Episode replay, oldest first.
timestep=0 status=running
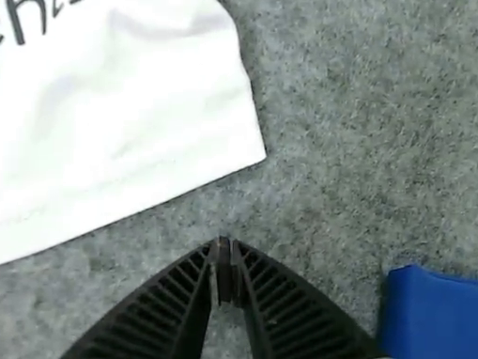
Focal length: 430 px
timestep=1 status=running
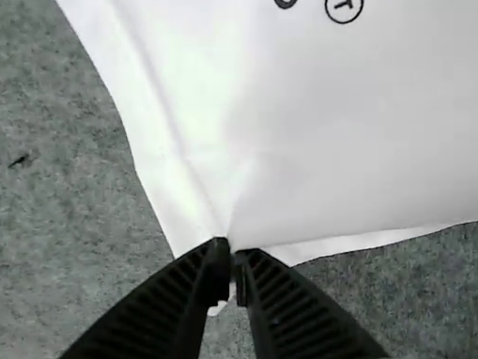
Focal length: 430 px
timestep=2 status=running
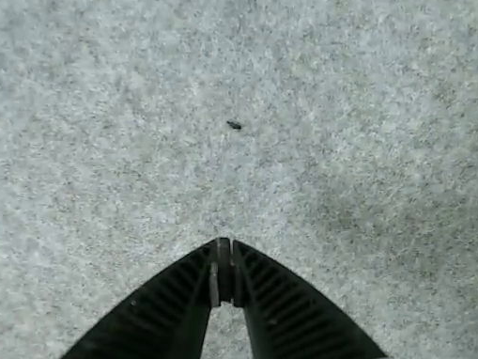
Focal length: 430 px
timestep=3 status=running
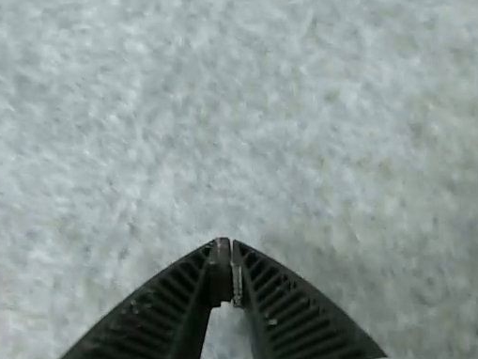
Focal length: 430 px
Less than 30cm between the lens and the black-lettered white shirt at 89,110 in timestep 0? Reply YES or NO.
YES
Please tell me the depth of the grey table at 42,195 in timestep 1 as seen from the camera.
about 17.1cm
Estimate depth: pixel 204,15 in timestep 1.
about 13.9cm
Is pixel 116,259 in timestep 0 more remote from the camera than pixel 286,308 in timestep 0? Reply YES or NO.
YES
